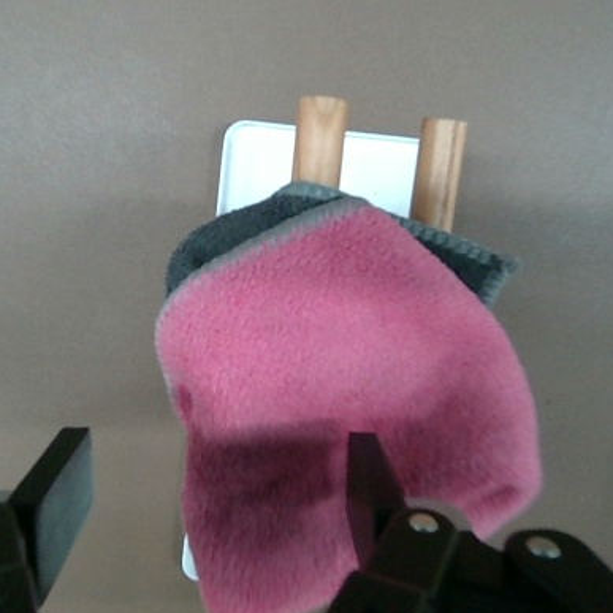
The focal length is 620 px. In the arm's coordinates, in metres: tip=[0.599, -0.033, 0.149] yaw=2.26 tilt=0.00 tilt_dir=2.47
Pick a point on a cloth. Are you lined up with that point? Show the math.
Cloth: pixel (357, 352)
Spot straight below the gripper: (218, 479)
Error right in the image ~ 0.036 m
Error up in the image ~ 0.036 m
Image right, in the arm's axes = (cos(yaw), sin(yaw)) = (cos(2.26), sin(2.26)) = (-0.636, 0.772)
Image up, in the arm's axes = (-sin(yaw), cos(yaw)) = (-0.772, -0.636)
Move = error right * image right + error up * image up = 0.036 * (-0.636, 0.772) + 0.036 * (-0.772, -0.636) = (-0.051, 0.005) m
Goal = tip + move = (0.599, -0.033) + (-0.051, 0.005) = (0.548, -0.028) m
Length of the move = sqrt((-0.051)**2 + 0.005**2) = 0.051 m
Lined up (within 0.02 m)? 0.051 >= 0.02, so no
